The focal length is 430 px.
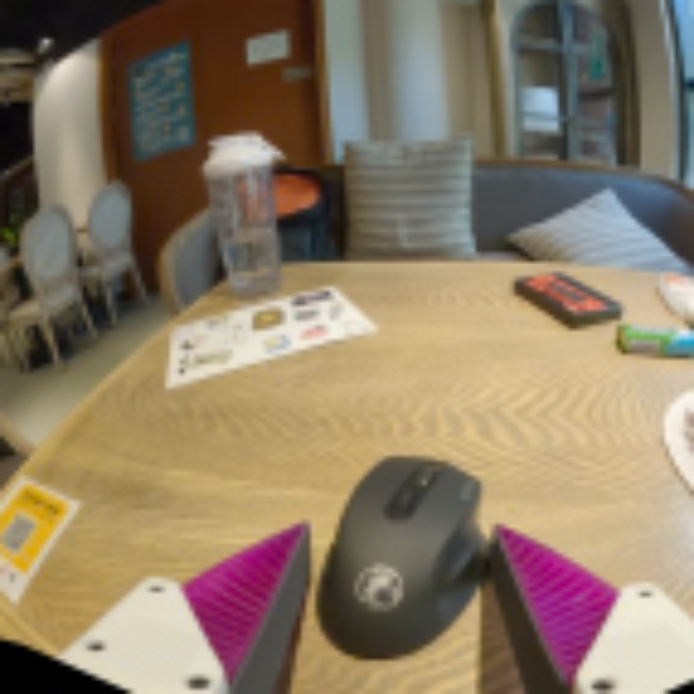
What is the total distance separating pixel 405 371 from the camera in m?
0.36

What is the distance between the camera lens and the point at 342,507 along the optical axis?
0.773 feet

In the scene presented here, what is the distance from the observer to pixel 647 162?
1812 millimetres

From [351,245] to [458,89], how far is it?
5.458ft

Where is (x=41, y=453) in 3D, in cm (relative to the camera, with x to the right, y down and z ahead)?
(-29.9, 9.2, 31.6)

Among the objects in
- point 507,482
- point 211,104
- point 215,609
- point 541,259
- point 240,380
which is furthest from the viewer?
point 211,104

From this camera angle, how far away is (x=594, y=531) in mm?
186

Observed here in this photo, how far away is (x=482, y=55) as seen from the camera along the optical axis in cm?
210.9

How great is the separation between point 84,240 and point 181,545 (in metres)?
3.55

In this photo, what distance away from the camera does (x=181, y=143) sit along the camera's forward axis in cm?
275.4

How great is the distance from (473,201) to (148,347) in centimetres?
120.6

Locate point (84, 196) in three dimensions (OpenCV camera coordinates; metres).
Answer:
(-2.240, -1.295, 2.882)

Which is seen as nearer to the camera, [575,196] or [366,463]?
[366,463]

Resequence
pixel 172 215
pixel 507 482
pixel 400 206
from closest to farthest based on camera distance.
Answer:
pixel 507 482, pixel 400 206, pixel 172 215

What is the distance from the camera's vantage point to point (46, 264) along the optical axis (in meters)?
2.13

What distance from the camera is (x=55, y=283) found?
2.26m

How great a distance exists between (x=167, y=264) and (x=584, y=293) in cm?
111.9

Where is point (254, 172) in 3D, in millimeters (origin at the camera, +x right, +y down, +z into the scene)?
(-120, -219, 493)

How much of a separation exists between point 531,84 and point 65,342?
140.46 inches

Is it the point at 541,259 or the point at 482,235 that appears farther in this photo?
the point at 482,235

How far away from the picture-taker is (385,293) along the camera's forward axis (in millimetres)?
531

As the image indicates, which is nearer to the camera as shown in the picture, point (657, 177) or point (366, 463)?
point (366, 463)

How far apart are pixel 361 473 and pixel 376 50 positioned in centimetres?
279.8
